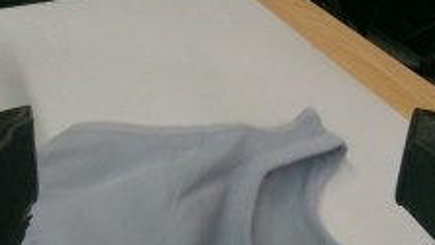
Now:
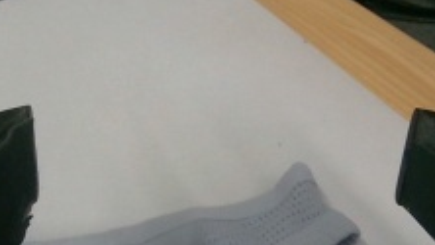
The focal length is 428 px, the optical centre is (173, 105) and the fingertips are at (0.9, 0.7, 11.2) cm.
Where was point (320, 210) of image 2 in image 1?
[320, 131]
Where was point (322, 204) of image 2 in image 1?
[322, 128]
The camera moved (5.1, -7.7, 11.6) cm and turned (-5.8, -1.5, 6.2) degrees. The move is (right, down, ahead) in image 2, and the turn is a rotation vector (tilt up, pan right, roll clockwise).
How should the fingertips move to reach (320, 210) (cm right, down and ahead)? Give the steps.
In image 1: (320, 131)
Lens distortion: small
Corrected for the turn = (320, 131) rotated by (5.8, 1.5, -6.2) degrees = (332, 71)
Disparity in y = 71 - 210 = -139 px
Pixels from centre = 71 - 105 = -34 px
Depth = (focal length * move down - pixels from centre * move ahead) / disparity = (428 * (-7.7) - (-34) * 11.6) / (-139) = (-3295.6 - (-394.4)) / (-139) = -2901.2 / (-139) = 20.9 cm
Right of the camera = (x - centre x) * depth / focal length = (320 - 173) * 20.9 / 428 = 7.2 cm
Down from the camera = (y - centre y) * depth / focal length = (210 - 105) * 20.9 / 428 = 5.1 cm
From the fingertips = (right, down, depth) - fingertips = (7.2, 5.1, 20.9) - (0.9, 0.7, 11.2) = (6.3, 4.4, 9.7) cm
If I closed now, would that point be between the fingertips? no
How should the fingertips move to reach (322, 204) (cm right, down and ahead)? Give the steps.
In image 1: (322, 128)
Lens distortion: small
Corrected for the turn = (322, 128) rotated by (5.8, 1.5, -6.2) degrees = (334, 68)
Disparity in y = 68 - 204 = -136 px
Pixels from centre = 68 - 105 = -37 px
Depth = (focal length * move down - pixels from centre * move ahead) / disparity = (428 * (-7.7) - (-37) * 11.6) / (-136) = (-3295.6 - (-429.2)) / (-136) = -2866.4 / (-136) = 21.1 cm
Right of the camera = (x - centre x) * depth / focal length = (322 - 173) * 21.1 / 428 = 7.3 cm
Down from the camera = (y - centre y) * depth / focal length = (204 - 105) * 21.1 / 428 = 4.9 cm
From the fingertips = (right, down, depth) - fingertips = (7.3, 4.9, 21.1) - (0.9, 0.7, 11.2) = (6.4, 4.2, 9.9) cm
If I closed now, would that point be between the fingertips? no
